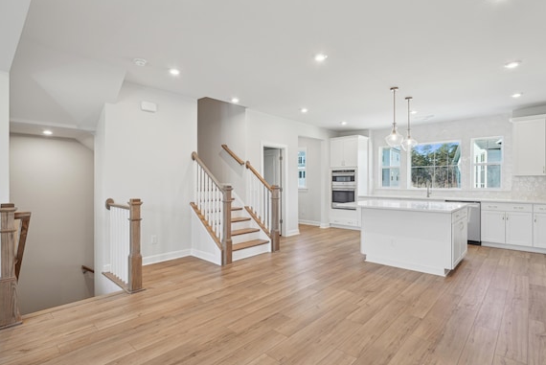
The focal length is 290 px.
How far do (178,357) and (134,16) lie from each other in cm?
283

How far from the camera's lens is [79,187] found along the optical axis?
5.21m

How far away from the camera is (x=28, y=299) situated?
188 inches

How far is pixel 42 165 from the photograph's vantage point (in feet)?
15.9

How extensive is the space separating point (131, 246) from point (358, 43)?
334 centimetres

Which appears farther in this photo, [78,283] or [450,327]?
[78,283]

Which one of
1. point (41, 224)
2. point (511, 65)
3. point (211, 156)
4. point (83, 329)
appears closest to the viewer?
point (83, 329)

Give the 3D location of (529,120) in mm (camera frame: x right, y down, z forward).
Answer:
(4807, -1165, 5364)

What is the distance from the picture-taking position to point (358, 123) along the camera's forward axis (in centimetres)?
716

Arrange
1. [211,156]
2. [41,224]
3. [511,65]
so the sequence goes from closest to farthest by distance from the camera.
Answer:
1. [511,65]
2. [41,224]
3. [211,156]

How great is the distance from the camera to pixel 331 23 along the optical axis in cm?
265

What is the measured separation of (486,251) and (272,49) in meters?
5.24

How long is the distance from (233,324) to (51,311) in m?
1.79

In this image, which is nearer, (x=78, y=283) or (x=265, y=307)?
(x=265, y=307)

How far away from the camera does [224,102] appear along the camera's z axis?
6.02 m

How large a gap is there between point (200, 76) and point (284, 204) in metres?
3.53

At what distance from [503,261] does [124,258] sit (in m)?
5.68

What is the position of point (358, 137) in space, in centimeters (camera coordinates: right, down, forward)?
(223, -116, 744)

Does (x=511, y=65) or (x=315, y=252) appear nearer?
(x=511, y=65)

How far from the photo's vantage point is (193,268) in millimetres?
4174

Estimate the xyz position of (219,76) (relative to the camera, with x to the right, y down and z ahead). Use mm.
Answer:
(-738, -1473, 4005)

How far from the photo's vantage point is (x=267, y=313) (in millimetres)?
2760

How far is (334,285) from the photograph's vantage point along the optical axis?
3528 mm
